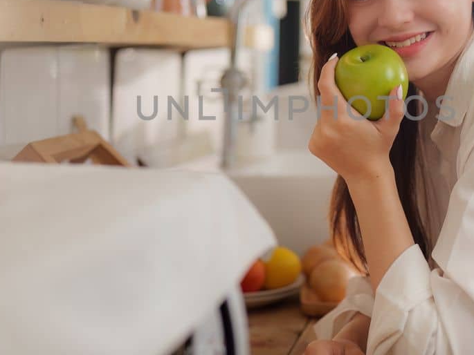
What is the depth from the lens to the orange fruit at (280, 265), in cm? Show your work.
Edges: (281, 245), (281, 288)
True span parallel to the image plane ≈ 8.1 cm
Span in the image = 288 - 245 = 43 px
Focal length ≈ 830 px
Distance from the camera = focal length * true span / span in the image = 830 * 8.1 / 43 = 156.3 cm
